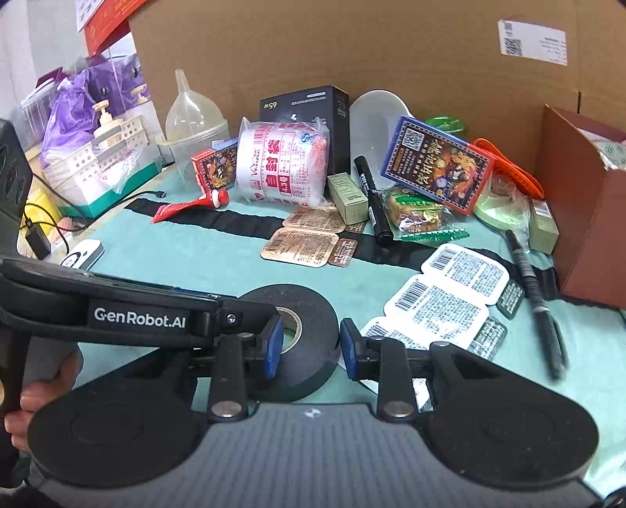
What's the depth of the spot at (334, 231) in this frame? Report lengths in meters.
0.258 m
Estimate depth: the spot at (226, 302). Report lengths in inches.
4.3 in
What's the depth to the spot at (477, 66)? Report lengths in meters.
0.220 m
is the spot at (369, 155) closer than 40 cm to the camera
yes
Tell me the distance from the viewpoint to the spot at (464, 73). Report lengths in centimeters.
23.2 cm
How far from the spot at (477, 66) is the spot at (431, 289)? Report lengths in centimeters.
24.2 cm
